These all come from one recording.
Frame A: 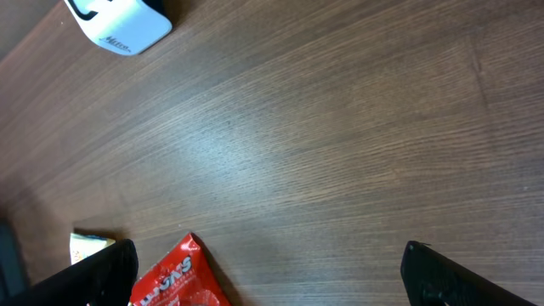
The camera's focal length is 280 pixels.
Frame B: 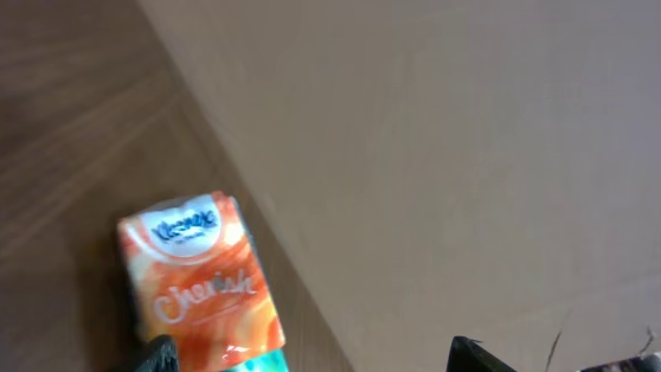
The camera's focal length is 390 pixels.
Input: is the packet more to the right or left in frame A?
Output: left
